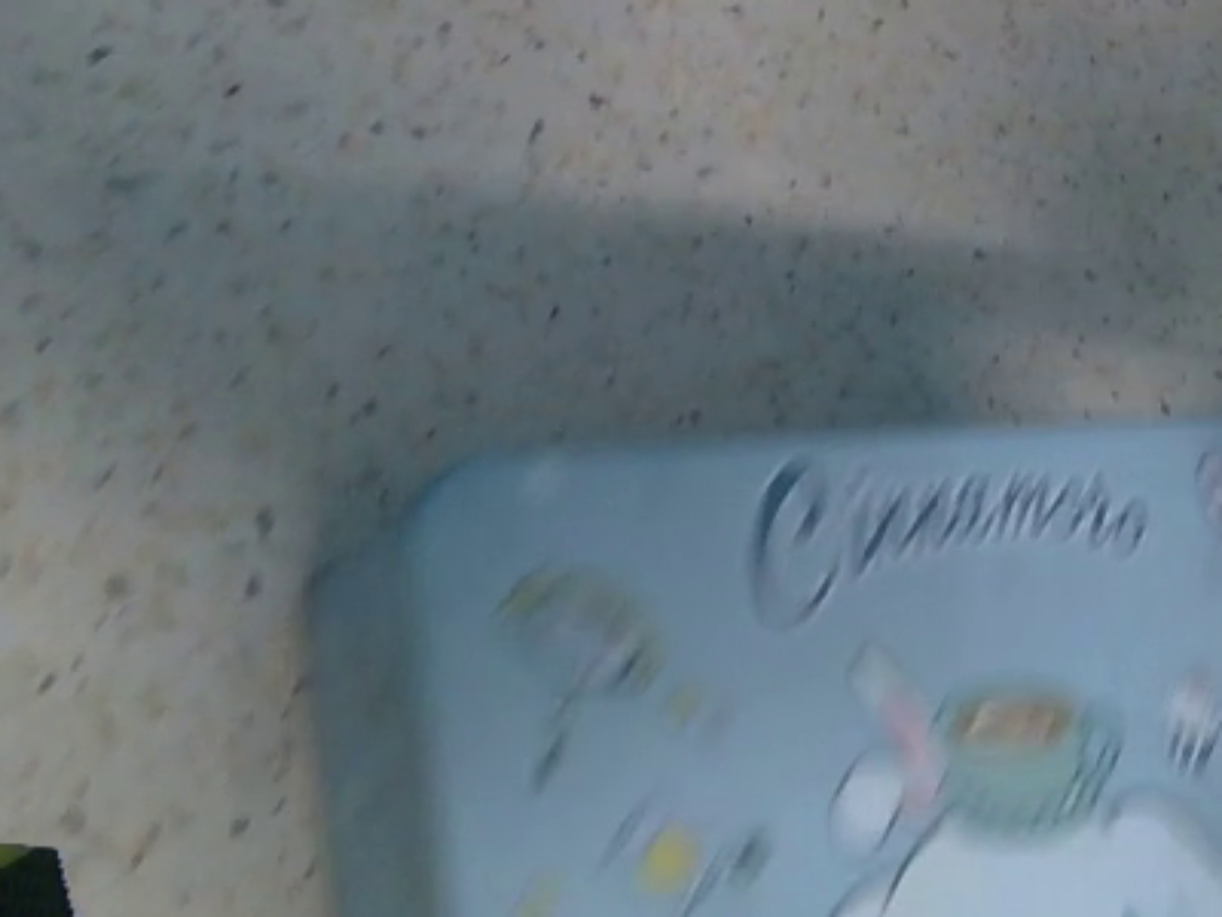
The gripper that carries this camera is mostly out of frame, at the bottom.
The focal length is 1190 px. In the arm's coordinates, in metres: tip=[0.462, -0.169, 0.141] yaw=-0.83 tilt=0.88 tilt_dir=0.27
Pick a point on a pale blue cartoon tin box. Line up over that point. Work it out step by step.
Pale blue cartoon tin box: pixel (811, 805)
Going straight down, the gripper lands at: (434, 880)
Error right in the picture ≈ 0.053 m
Error up in the picture ≈ 0.009 m
Picture right, in the arm's axes = (cos(yaw), sin(yaw)) = (cos(-0.83), sin(-0.83)) = (0.675, -0.738)
Picture up, in the arm's axes = (-sin(yaw), cos(yaw)) = (0.738, 0.675)
Move = error right · picture right + error up · picture up = 0.053 · (0.675, -0.738) + 0.009 · (0.738, 0.675) = (0.042, -0.033) m
Target = tip + move = (0.462, -0.169) + (0.042, -0.033) = (0.504, -0.202) m
Length of the move = √(0.042² + (-0.033)²) = 0.053 m
Lined up to begin with (within 0.02 m)? 0.053 ≥ 0.02, so no
